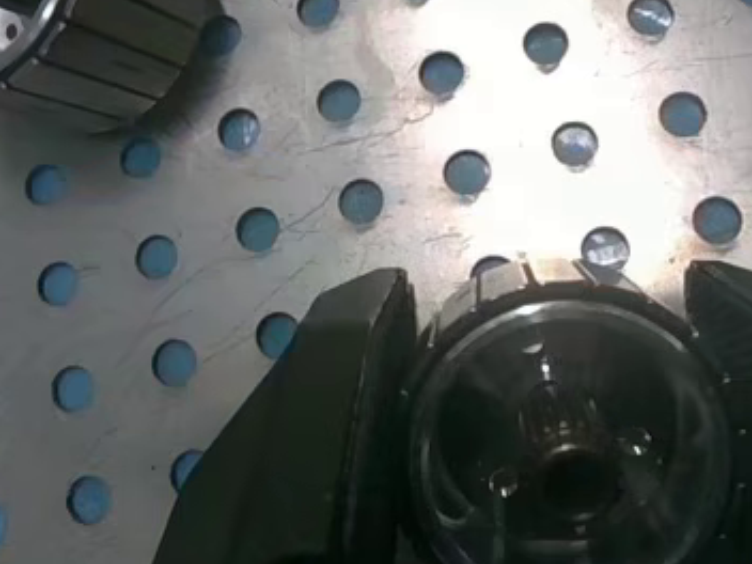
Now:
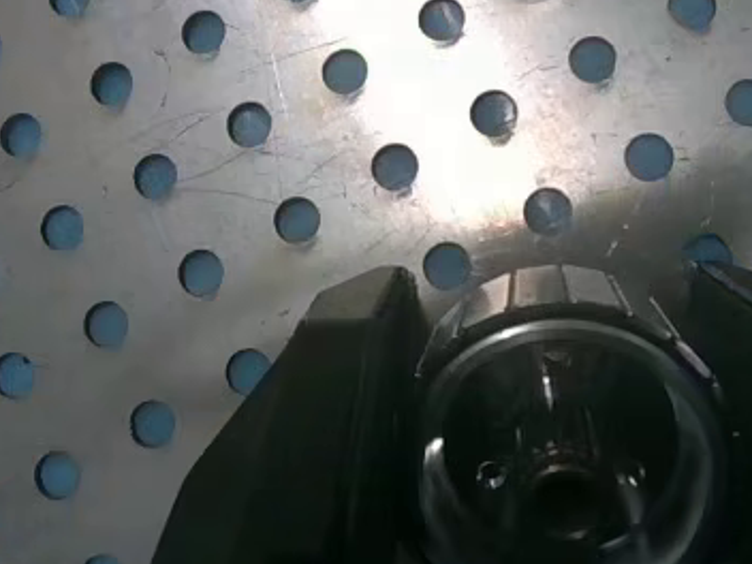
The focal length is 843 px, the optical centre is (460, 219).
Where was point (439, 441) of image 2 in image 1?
moved
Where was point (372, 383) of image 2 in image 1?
on the gripper
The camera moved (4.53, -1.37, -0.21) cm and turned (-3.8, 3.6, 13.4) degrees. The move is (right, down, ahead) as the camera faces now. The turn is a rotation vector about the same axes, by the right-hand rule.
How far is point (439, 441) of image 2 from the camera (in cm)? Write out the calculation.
Same point in image 1: it moved, so can't triangulate
Estimated depth: about 9.0 cm
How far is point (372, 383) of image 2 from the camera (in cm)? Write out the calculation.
Same point in image 1: it moves with the camera, so can't triangulate
Estimated depth: about 7.9 cm
